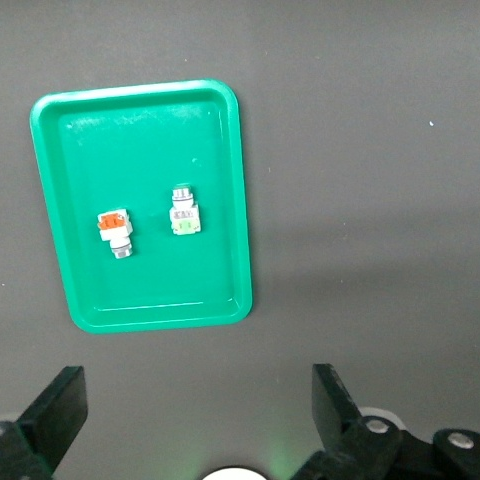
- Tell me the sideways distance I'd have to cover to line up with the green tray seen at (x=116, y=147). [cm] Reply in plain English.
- The horizontal offset in the image from the tool tip to the green tray seen at (x=116, y=147) is 13.6cm to the left.
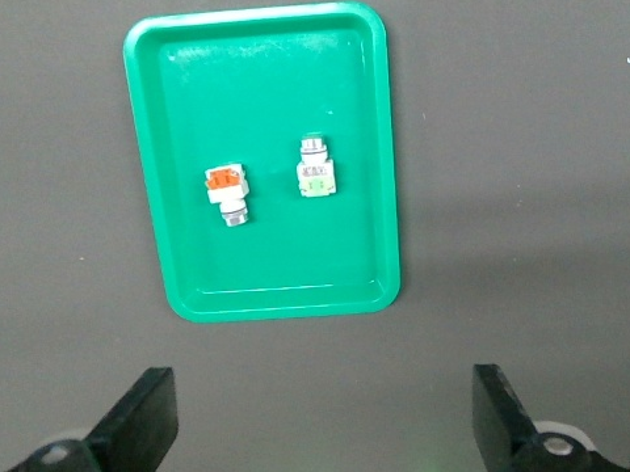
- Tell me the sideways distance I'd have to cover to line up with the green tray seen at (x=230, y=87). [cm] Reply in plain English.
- The horizontal offset in the image from the tool tip to the green tray seen at (x=230, y=87) is 12.6cm to the left.
